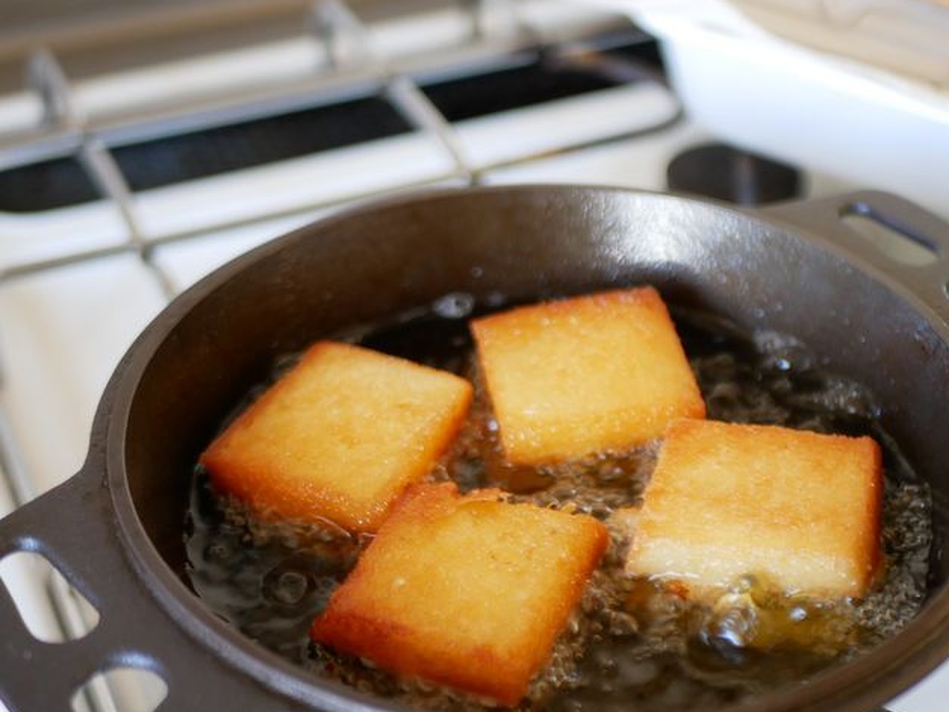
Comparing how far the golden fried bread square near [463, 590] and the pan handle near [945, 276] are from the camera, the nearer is the golden fried bread square.
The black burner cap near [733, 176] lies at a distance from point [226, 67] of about 25.1 cm.
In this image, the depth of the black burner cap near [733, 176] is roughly 74.7 cm.
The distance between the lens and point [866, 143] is 68.1 cm.
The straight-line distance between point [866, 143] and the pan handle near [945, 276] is 12.7 cm.
